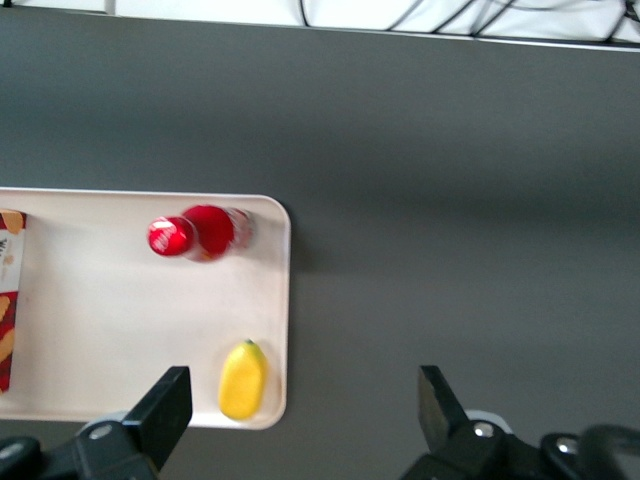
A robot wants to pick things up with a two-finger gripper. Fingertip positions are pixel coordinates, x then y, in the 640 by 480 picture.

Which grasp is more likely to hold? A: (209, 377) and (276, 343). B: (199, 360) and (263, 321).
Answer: A

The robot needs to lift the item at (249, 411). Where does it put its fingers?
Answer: [[218, 368], [276, 381]]

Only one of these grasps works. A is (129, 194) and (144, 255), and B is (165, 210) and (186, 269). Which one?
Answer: B

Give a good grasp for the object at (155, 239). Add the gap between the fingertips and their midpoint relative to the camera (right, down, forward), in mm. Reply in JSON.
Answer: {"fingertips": [[190, 202], [194, 271]], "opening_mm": 52, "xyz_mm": [-100, -2, 291]}

